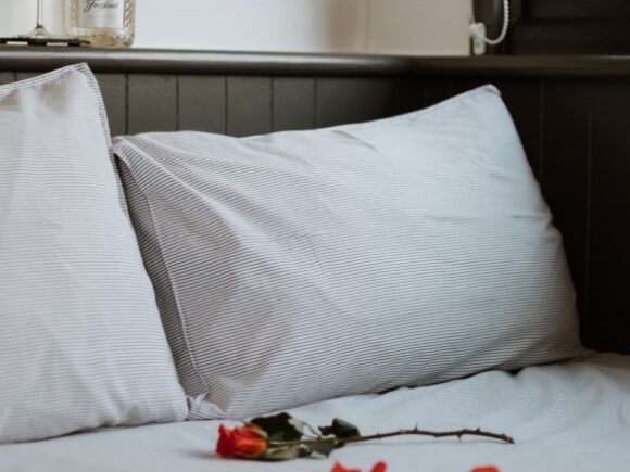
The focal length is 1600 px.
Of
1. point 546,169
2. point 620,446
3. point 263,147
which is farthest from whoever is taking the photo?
point 546,169

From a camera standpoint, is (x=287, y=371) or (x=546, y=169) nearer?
(x=287, y=371)

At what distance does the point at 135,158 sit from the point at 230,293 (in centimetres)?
21

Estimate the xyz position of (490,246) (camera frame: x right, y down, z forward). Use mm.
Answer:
(234, 14, 2138)

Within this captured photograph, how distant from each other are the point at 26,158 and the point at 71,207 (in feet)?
0.24

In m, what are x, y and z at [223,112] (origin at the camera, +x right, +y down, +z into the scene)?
(-0.13, -0.18, 2.36)

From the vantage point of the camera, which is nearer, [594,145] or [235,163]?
[235,163]

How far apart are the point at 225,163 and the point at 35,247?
344 millimetres

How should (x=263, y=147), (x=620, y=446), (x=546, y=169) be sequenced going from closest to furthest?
(x=620, y=446), (x=263, y=147), (x=546, y=169)

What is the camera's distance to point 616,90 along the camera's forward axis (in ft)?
7.73

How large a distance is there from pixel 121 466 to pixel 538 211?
883mm

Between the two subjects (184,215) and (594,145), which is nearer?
(184,215)

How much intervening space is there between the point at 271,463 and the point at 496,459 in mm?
234

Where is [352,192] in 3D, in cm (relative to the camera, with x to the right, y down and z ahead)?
(5, -6, 204)

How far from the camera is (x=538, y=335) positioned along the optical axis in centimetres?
216

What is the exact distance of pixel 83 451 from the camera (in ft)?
5.36

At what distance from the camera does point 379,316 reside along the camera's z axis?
1.98 m

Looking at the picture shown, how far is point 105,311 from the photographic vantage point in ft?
5.80

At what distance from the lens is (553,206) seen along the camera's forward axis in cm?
244

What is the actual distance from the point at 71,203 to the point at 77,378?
8.3 inches

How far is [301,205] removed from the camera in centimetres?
199

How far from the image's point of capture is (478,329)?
6.85 feet

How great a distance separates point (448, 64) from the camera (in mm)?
2567
